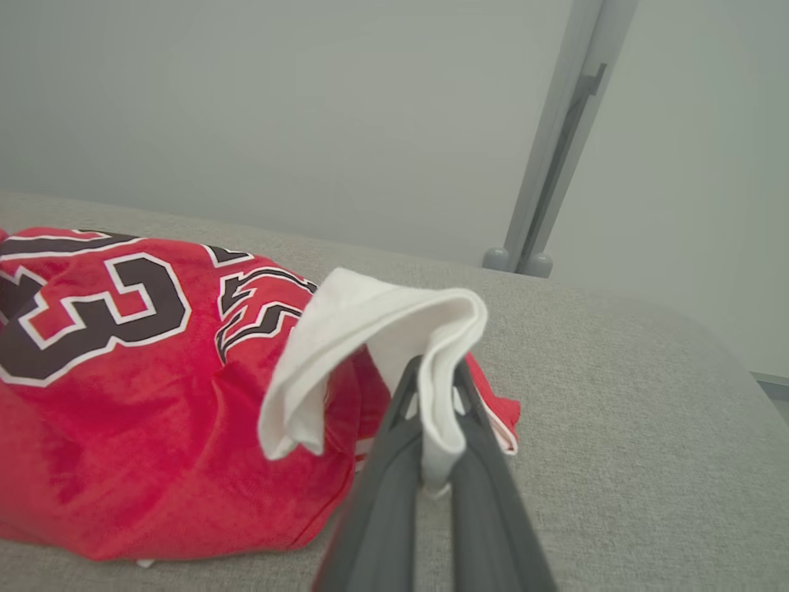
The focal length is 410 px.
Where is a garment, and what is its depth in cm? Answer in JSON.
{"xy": [95, 339], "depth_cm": 16.6}
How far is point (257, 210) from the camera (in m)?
0.621
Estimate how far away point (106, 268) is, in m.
0.182
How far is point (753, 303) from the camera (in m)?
0.656
